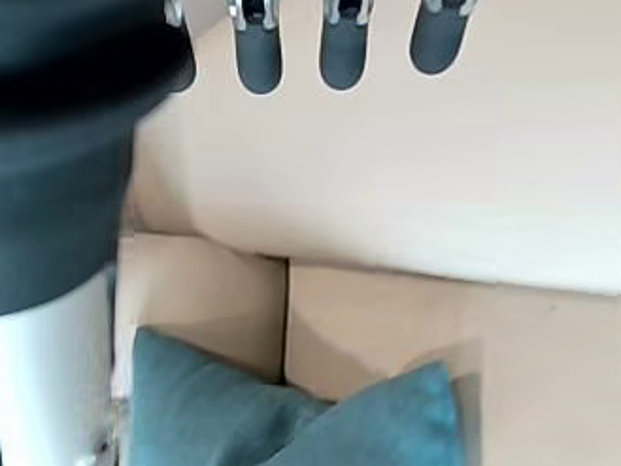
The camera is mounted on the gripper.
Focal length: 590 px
**Question:** Checking: how far is the point at x=608, y=434 from my camera right now? I need it in centimeters.
**Answer:** 38.7

**Question:** Checking: how far is the point at x=263, y=436 from my camera right now? I need it in centimeters.
**Answer:** 51.1

**Question:** Checking: how far is the point at x=352, y=66 from my camera right now? I need it in centimeters.
**Answer:** 18.7

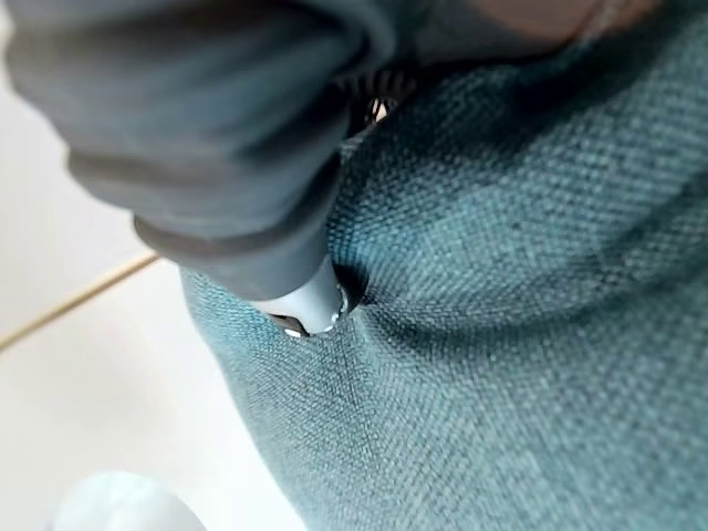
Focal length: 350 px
**Question:** Checking: how far is the point at x=584, y=347 from my camera right now? I need it in centimeters.
**Answer:** 7.2

**Question:** Checking: how far is the point at x=679, y=502 from my camera right now? I need it in centimeters.
**Answer:** 6.2

**Question:** Checking: how far is the point at x=623, y=450 from my camera right now? I need it in centimeters.
**Answer:** 6.8

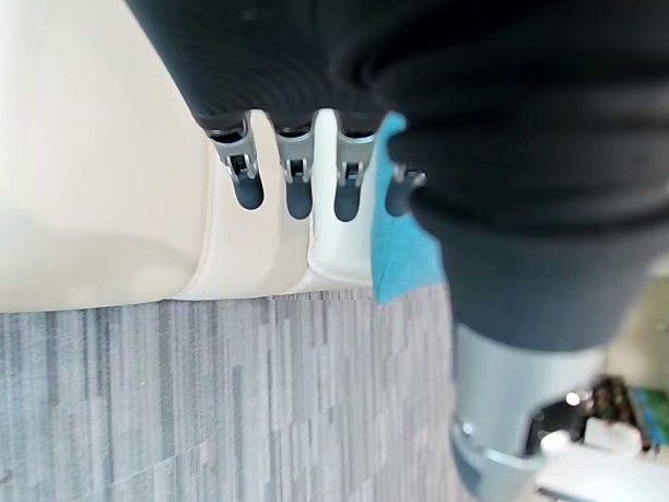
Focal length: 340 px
**Question:** Checking: how far is the point at x=302, y=458 from my camera right now? I need it in centimeters.
**Answer:** 103.6

**Question:** Checking: how far is the point at x=246, y=408 from my camera right now? I need it in centimeters.
**Answer:** 88.0

**Question:** Checking: how far is the point at x=406, y=410 from my camera right now? I need it in centimeters.
**Answer:** 158.4

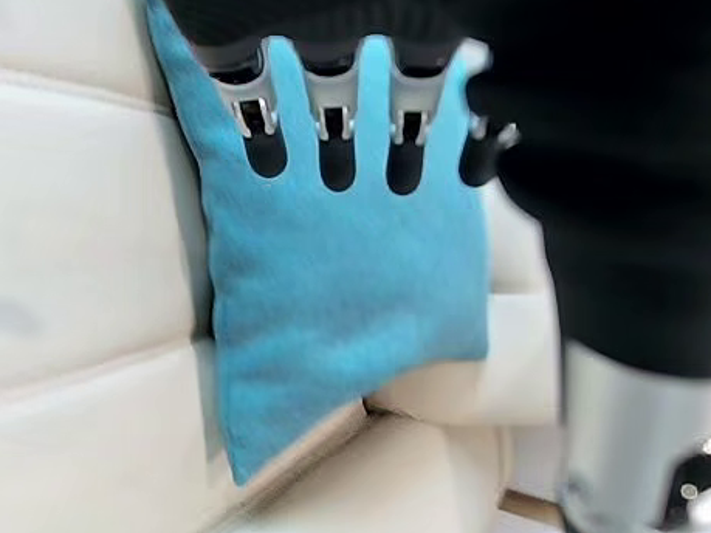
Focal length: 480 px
**Question:** Checking: how far is the point at x=429, y=302 from my camera right now? I need it in centimeters.
**Answer:** 47.4

**Question:** Checking: how far is the point at x=149, y=140 from my camera right now? I need it in centimeters.
**Answer:** 37.5

**Question:** Checking: how far is the point at x=11, y=124 from my camera right now? I need it in centimeters.
**Answer:** 30.9

